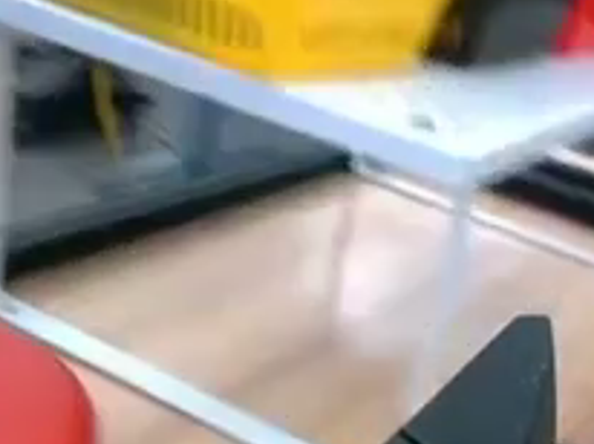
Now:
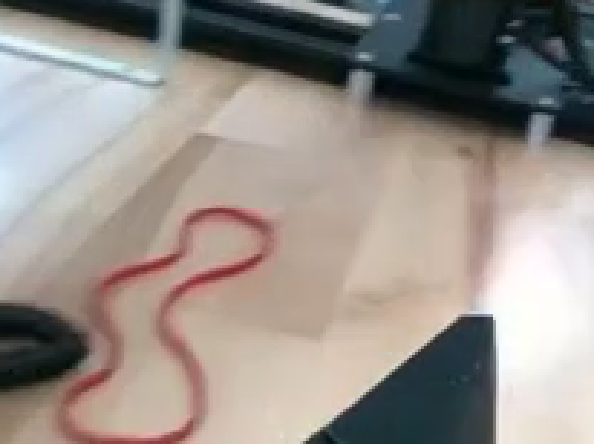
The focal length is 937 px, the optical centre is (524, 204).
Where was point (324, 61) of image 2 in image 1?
out of view
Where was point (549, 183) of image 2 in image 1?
out of view
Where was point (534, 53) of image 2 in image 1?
out of view
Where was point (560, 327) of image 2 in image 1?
out of view
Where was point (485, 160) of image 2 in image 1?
out of view
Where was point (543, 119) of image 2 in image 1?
out of view
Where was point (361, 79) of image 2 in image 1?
out of view
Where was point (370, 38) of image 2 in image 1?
out of view
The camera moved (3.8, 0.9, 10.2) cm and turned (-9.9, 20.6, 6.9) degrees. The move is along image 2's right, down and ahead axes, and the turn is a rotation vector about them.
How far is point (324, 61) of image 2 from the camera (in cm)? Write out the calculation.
In image 1: out of view, so can't triangulate
Depth ≈ 55.2 cm
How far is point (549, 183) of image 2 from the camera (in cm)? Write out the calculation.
In image 1: out of view, so can't triangulate
Depth ≈ 49.8 cm
